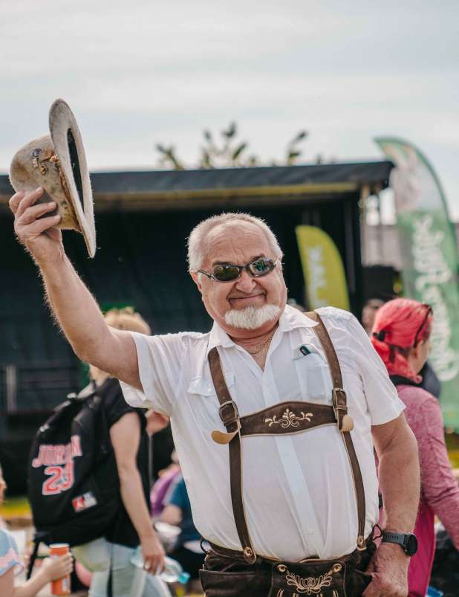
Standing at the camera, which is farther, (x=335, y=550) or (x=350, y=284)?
(x=350, y=284)

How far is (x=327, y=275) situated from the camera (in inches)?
431

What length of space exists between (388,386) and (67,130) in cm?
127

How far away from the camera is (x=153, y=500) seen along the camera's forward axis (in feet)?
22.5

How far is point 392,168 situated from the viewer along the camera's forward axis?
10.2 meters

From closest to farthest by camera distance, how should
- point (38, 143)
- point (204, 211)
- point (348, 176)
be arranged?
point (38, 143) < point (348, 176) < point (204, 211)

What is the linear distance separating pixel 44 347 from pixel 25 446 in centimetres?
215

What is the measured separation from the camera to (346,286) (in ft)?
36.0

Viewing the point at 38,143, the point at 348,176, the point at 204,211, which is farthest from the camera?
the point at 204,211

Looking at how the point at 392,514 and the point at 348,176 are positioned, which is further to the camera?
the point at 348,176

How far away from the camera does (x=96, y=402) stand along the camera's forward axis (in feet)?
13.8

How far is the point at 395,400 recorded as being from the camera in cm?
272

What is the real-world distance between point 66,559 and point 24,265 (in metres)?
9.17

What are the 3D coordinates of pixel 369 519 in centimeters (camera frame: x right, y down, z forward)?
(44, 69, 266)

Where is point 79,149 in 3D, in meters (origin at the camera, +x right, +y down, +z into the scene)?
(-0.46, -0.46, 2.60)

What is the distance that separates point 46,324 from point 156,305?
5.34 feet

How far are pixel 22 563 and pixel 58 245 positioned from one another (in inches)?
56.8

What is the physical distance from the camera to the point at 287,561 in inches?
102

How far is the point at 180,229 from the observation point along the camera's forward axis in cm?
1257

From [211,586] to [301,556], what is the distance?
1.07 feet

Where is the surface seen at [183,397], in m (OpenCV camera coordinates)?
(-0.14, 0.31, 2.68)

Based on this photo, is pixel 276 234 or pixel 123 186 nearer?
pixel 123 186

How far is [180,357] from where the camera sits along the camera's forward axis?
9.12ft
